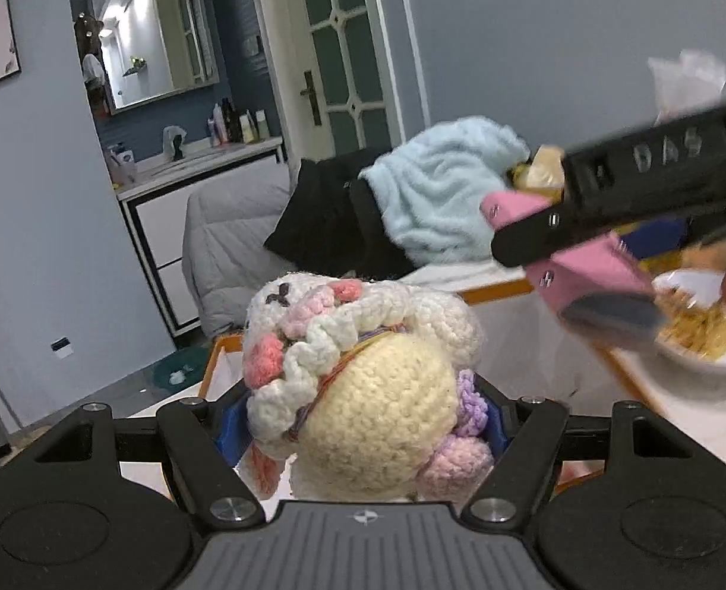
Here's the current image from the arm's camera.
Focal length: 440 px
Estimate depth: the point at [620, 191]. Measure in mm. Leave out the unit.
97
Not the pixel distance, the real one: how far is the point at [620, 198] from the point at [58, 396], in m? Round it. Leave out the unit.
2.02
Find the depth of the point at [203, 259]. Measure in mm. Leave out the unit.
882
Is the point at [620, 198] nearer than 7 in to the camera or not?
yes
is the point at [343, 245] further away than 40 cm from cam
yes
